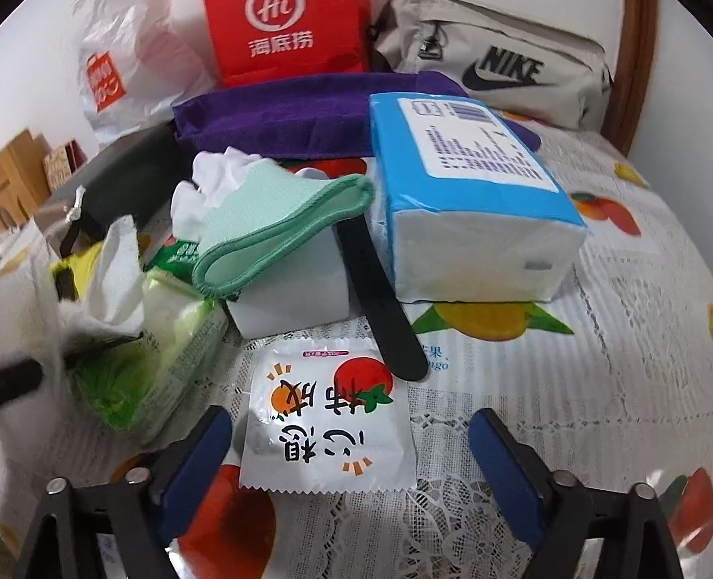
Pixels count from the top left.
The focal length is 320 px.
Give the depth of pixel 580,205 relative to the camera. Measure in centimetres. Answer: About 21.2 centimetres.
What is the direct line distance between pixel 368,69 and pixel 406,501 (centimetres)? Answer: About 50.6 centimetres.
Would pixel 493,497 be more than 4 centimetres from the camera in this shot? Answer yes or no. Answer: Yes.
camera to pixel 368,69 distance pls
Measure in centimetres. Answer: About 39.8 centimetres.
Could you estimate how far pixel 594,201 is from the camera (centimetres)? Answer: About 22.0 centimetres.
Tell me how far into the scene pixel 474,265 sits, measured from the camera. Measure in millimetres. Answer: About 131 millimetres.
